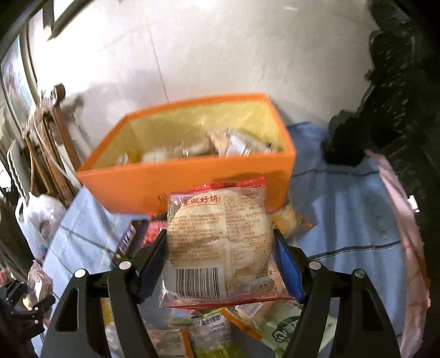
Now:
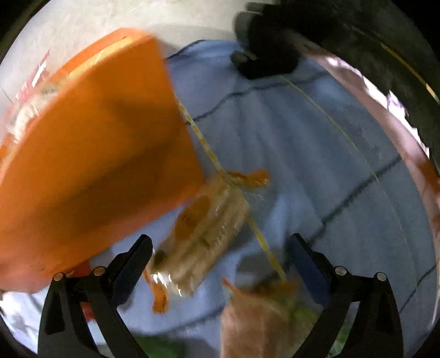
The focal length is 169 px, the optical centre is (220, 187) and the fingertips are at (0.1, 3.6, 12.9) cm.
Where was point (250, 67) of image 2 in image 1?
[329, 156]
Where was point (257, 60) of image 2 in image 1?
[334, 153]
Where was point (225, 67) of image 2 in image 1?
[316, 149]
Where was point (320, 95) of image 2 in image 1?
[365, 186]
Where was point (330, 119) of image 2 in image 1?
[363, 204]
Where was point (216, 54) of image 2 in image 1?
[313, 136]
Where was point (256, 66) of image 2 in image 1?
[333, 156]
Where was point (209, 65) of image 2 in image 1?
[307, 143]
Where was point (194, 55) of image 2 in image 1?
[301, 131]
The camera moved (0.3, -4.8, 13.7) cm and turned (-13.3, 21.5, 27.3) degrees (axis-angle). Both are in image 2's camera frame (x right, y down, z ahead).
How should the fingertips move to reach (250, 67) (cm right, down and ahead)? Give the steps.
Same point in image 1: (329, 156)
Lens distortion: too large to triangulate
Depth by eye ≈ 18.6 cm
Right of the camera ≈ 4.0 cm
Down from the camera ≈ -16.4 cm
From the fingertips = (right, down, depth) - fingertips = (4.0, -16.4, 18.6) - (0.1, 3.6, 12.9) = (3.9, -20.0, 5.7) cm
Would the fingertips close on that exact spot? no
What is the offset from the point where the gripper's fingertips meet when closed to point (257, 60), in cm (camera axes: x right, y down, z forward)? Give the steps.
Same point in image 1: (334, 153)
Lens distortion: too large to triangulate
Depth by eye ≈ 17.8 cm
Right of the camera ≈ 5.0 cm
Down from the camera ≈ -17.3 cm
From the fingertips = (right, down, depth) - fingertips = (5.0, -17.3, 17.8) - (0.1, 3.6, 12.9) = (4.9, -20.9, 4.9) cm
Would the fingertips close on that exact spot? no
